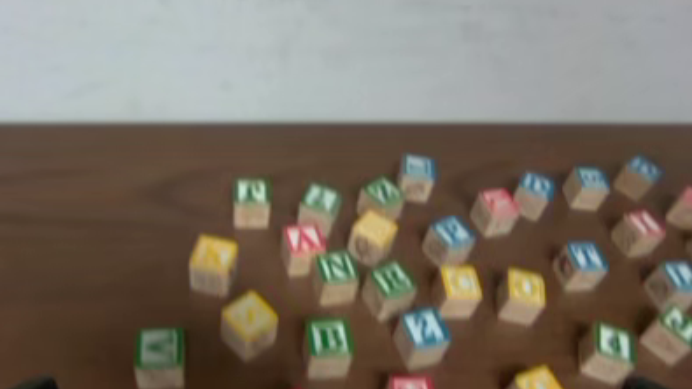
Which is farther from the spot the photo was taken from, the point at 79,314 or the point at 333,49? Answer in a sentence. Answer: The point at 333,49 is the more distant one.
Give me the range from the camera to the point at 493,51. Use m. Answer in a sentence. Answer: It's about 0.601 metres away.
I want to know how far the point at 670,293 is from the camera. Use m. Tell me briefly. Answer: Roughly 0.496 metres from the viewpoint.
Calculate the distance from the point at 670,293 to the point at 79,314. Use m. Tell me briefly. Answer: About 0.485 metres, straight-line.
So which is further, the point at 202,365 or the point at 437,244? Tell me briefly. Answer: Probably the point at 437,244.
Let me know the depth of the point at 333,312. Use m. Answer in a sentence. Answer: I'd say 0.450 metres.
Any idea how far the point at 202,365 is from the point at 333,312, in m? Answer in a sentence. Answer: That's roughly 0.109 metres.
